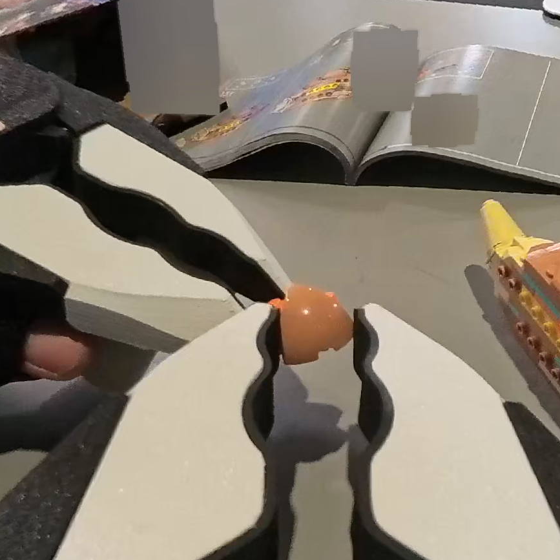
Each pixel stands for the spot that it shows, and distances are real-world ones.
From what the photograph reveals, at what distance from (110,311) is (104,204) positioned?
0.05 meters

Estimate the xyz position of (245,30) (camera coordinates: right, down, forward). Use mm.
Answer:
(-31, -242, 556)

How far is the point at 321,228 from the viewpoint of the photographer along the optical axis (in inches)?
11.44

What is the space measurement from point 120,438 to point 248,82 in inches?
15.93

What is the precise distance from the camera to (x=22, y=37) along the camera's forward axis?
1.634ft

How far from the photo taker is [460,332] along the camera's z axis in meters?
0.21

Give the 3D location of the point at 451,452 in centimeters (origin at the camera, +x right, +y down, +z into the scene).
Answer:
(2.8, 2.8, 7.9)

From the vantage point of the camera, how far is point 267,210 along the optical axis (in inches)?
12.44

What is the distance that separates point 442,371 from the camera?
0.326ft

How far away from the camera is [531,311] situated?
17.7cm

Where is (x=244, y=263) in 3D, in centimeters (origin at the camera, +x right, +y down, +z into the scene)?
(-1.0, -0.4, 16.3)

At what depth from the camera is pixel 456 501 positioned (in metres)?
0.07

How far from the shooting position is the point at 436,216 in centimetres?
27.1

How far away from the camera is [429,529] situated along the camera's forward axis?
67mm
